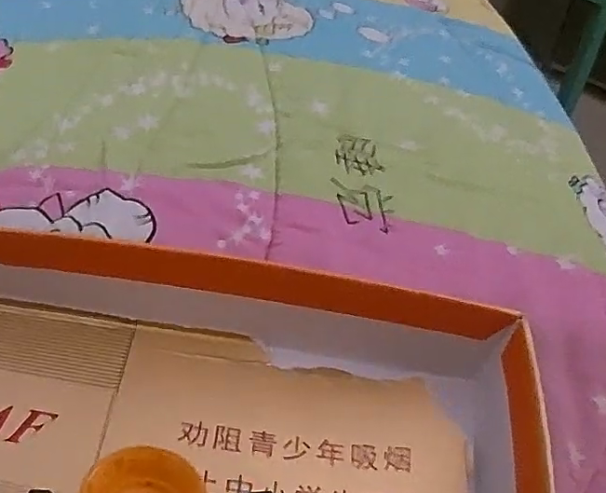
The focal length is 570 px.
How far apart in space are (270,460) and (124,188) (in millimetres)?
121

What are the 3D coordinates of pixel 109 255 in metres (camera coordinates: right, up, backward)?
(-0.053, -0.002, -0.152)

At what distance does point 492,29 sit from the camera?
424 millimetres

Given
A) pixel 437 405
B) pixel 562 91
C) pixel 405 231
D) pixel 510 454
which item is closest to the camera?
pixel 510 454

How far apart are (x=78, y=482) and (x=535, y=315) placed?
0.171 metres

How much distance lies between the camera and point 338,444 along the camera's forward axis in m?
0.151

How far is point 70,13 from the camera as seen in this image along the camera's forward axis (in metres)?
0.333

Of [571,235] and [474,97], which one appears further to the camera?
[474,97]

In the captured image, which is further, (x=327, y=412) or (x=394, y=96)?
(x=394, y=96)

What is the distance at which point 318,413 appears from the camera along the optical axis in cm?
15.6

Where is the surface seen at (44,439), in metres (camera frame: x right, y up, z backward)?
(-0.068, -0.050, -0.134)

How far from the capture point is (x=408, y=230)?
225 mm

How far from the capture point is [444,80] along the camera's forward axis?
329 millimetres

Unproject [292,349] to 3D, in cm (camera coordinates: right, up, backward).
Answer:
(-0.3, -3.0, -16.9)

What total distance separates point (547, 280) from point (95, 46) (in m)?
0.259

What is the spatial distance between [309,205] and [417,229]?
4.4 centimetres

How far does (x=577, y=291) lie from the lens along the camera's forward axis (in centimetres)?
22.4

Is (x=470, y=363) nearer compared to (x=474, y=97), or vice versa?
(x=470, y=363)

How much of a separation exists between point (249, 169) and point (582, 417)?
159 mm

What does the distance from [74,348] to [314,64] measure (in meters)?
0.217

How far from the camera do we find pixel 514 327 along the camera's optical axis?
0.518ft

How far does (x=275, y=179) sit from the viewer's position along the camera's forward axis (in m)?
0.232

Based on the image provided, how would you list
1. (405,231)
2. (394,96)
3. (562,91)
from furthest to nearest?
(562,91) → (394,96) → (405,231)
